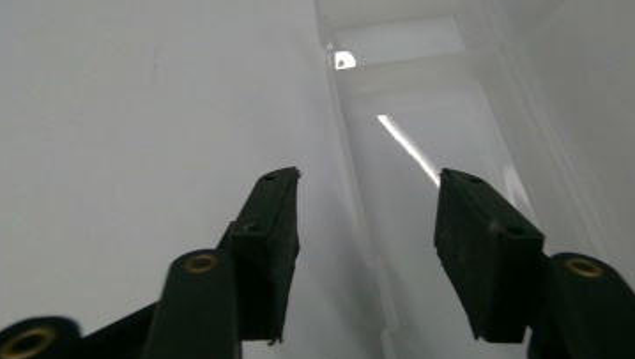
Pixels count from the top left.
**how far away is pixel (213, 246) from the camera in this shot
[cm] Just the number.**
14.5

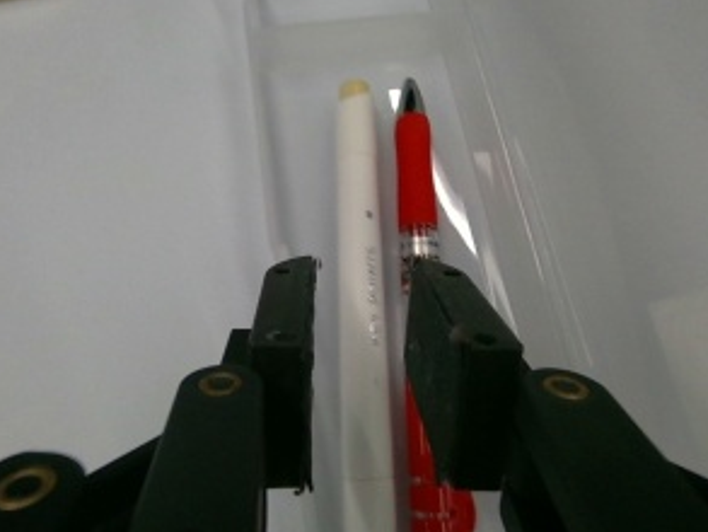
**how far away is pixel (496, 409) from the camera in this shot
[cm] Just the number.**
7.7

